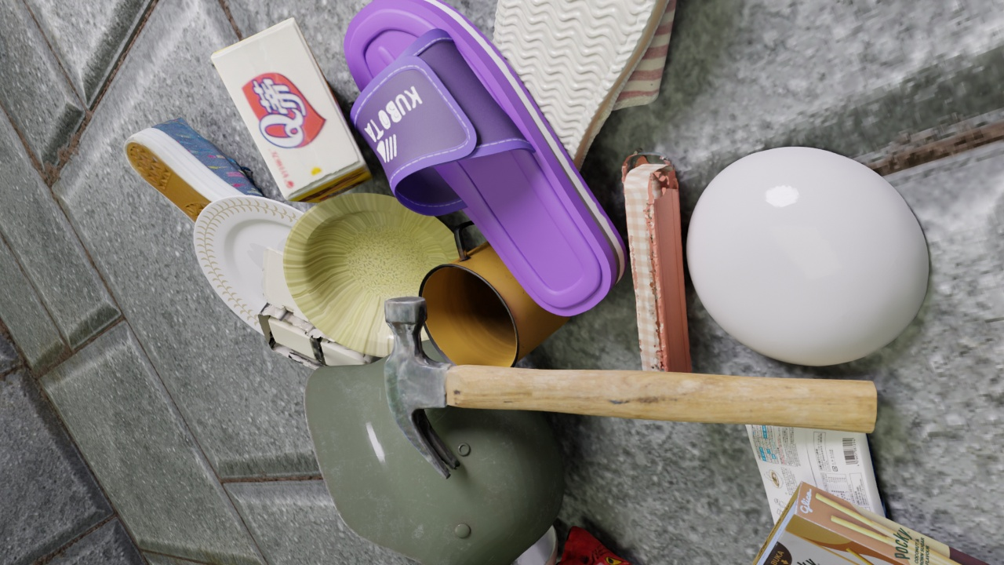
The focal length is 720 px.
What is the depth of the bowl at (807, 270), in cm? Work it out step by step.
Opposite edges: (686, 258), (929, 258)
True span ≈ 15.2 cm
Span in pixels = 929 - 686 = 243 px
Distance from the camera = focal length × true span / span in pixels = 720 × 15.2 / 243 = 45.0 cm
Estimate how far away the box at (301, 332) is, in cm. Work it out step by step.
Opposite edges: (265, 250), (367, 363)
True span ≈ 16.7 cm
Span in pixels = √((367 - 265)² + (363 - 250)²) = 152 px
Distance from the camera = focal length × true span / span in pixels = 720 × 16.7 / 152 = 79.1 cm
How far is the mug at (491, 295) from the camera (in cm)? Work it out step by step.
Opposite edges: (454, 230), (555, 332)
True span ≈ 11.8 cm
Span in pixels = √((555 - 454)² + (332 - 230)²) = 144 px
Distance from the camera = focal length × true span / span in pixels = 720 × 11.8 / 144 = 59.0 cm
